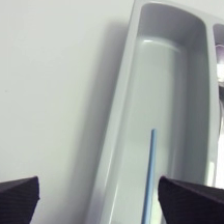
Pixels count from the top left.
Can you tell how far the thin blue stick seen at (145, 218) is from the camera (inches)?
about 7.6 in

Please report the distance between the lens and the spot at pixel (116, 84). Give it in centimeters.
about 19.0 cm

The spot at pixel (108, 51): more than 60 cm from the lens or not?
no

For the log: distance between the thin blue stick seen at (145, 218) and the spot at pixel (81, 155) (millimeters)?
about 83 mm

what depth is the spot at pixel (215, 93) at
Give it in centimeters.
about 20.0 cm

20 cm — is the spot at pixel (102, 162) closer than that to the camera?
yes

